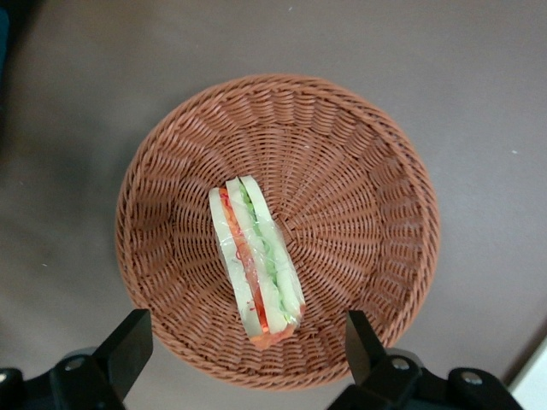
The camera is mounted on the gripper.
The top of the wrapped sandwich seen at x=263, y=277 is 126 mm above the table.
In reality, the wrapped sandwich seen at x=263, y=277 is 50 mm wide.
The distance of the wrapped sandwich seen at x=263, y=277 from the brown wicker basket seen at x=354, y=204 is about 126 mm.
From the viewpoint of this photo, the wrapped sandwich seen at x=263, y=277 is 256 mm away.
